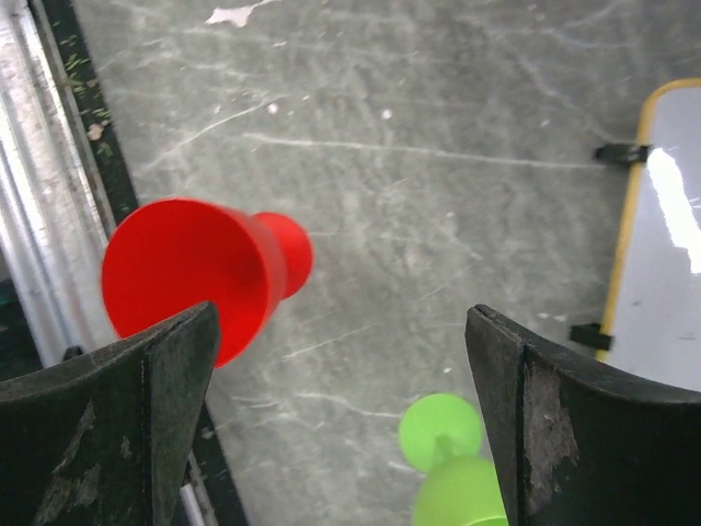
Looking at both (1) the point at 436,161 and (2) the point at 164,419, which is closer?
(2) the point at 164,419

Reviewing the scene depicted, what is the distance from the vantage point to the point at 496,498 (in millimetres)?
226

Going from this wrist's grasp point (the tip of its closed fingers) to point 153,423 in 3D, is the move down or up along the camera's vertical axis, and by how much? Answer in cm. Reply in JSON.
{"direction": "down", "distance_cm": 2.1}

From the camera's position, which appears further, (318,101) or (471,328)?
(318,101)

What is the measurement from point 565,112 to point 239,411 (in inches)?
14.85

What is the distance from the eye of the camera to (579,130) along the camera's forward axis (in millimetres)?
353

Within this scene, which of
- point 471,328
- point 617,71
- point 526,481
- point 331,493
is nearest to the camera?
point 526,481

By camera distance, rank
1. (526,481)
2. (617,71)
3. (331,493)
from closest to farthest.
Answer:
(526,481)
(617,71)
(331,493)

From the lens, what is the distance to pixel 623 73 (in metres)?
0.349

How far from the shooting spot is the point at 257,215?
359mm

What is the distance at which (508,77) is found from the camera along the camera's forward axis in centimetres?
35.1

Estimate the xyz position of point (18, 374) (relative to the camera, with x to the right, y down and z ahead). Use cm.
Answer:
(-30.1, 10.1, 37.7)

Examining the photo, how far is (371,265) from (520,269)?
0.414 feet

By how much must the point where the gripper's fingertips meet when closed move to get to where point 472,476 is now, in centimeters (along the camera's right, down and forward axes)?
(7.0, 11.0, 10.2)

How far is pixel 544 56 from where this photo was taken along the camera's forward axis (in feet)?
1.145

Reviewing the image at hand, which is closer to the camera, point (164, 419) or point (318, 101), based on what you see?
point (164, 419)

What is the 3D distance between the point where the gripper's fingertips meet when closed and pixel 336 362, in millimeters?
236

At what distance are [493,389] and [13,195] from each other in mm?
417

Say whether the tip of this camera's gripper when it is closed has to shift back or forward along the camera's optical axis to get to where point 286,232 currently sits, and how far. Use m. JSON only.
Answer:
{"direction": "forward", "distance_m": 0.189}

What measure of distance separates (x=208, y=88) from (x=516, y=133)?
25.8 cm

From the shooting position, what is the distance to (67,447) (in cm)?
6.8

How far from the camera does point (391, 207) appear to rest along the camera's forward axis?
36.2 centimetres

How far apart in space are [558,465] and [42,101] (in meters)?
0.446

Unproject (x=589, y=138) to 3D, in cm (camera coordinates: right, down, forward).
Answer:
(19.1, -10.0, 35.3)

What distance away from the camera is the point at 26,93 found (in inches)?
14.07

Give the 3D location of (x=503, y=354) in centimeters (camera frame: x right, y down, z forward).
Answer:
(3.8, 2.5, 11.4)

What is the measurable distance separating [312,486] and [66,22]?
451mm
